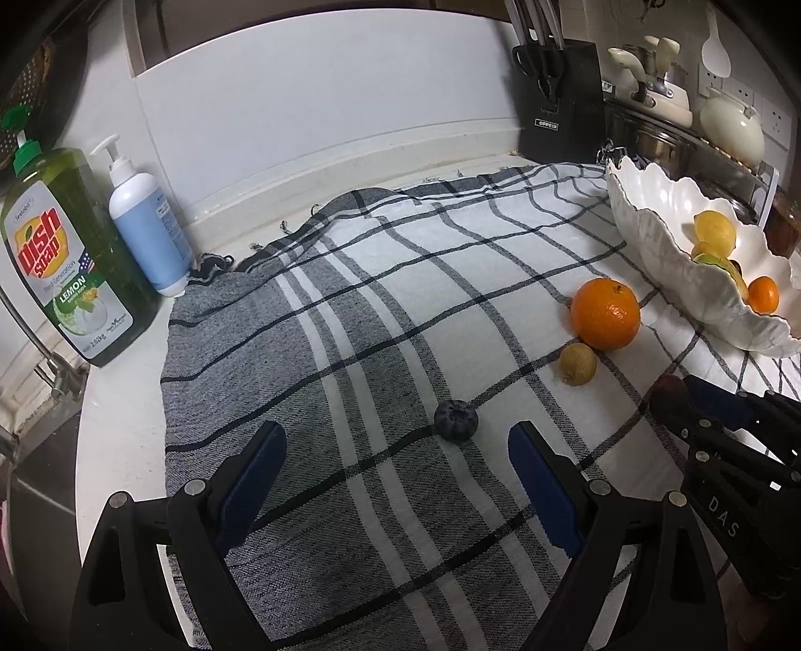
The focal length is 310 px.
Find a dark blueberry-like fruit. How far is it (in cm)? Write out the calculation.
Pixel: (456, 421)
Edge pixels: (434, 414), (477, 427)
Size in pixels = sqrt((477 - 434)^2 + (427 - 414)^2) = 45 px
True size ≈ 2.2 cm
Distance = focal length * true size / size in pixels = 310 * 2.2 / 45 = 15.2 cm
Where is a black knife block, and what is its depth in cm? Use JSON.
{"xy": [563, 100], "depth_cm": 29.5}
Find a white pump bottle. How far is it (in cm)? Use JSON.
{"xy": [147, 231], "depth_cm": 20.8}
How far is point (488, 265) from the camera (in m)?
0.230
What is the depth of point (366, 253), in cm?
25.8
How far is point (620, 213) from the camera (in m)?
0.189
